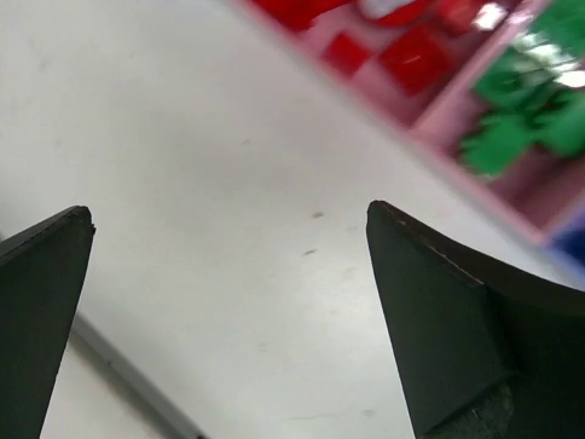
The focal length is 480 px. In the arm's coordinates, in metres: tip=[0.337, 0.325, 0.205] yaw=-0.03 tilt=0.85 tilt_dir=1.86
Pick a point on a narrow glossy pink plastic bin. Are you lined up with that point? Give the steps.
Narrow glossy pink plastic bin: pixel (531, 197)
Spot straight below the gripper: (329, 160)
Error right in the image ~ 0.115 m
Error up in the image ~ -0.017 m
Image right, in the arm's axes = (cos(yaw), sin(yaw)) = (cos(-0.03), sin(-0.03)) = (1.000, -0.030)
Image up, in the arm's axes = (-sin(yaw), cos(yaw)) = (0.030, 1.000)
Move = error right * image right + error up * image up = 0.115 * (1.000, -0.030) + (-0.017) * (0.030, 1.000) = (0.114, -0.020) m
Target = tip + move = (0.337, 0.325) + (0.114, -0.020) = (0.451, 0.305) m
Length of the move = sqrt(0.114**2 + (-0.020)**2) = 0.116 m
Lined up (within 0.02 m)? 0.116 >= 0.02, so no
